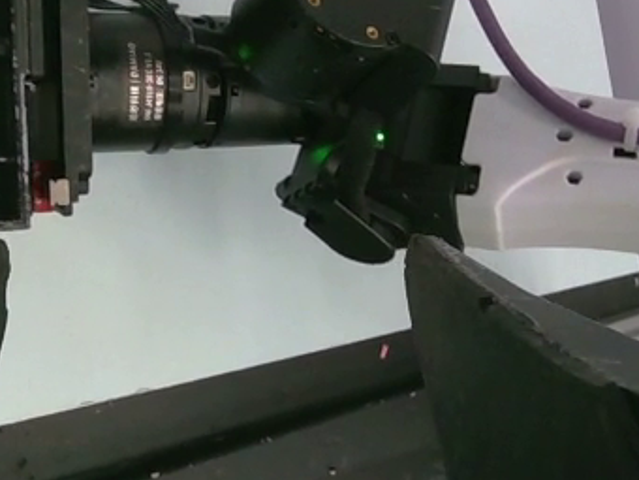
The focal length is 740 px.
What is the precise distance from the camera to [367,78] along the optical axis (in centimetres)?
25.8

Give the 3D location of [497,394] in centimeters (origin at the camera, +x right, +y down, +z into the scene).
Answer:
(2.5, 2.2, 11.1)

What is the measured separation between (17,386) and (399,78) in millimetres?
217

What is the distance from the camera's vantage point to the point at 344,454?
1.523 ft

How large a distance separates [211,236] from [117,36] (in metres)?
0.184

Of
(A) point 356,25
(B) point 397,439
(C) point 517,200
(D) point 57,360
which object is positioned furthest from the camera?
(B) point 397,439

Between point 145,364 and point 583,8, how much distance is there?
62.1cm

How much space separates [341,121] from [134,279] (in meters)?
0.157

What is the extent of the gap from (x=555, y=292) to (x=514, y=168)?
0.429 m

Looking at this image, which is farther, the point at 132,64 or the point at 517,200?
the point at 517,200

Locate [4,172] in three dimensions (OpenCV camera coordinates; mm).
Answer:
(-97, -20, 211)

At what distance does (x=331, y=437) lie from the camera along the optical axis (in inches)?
18.03

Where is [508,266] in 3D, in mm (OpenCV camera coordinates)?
(152, 19, 631)

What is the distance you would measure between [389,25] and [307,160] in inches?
2.65

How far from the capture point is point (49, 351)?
33.5 centimetres

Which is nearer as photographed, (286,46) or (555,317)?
(555,317)

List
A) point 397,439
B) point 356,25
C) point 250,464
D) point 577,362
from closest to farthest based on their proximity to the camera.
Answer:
point 577,362 → point 356,25 → point 250,464 → point 397,439

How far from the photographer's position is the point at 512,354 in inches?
4.14

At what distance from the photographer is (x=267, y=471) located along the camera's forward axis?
1.380ft

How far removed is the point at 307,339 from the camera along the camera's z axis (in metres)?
0.458

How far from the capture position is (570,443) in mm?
90

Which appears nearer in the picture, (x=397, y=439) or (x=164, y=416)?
(x=164, y=416)

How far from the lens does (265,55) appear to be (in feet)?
0.823
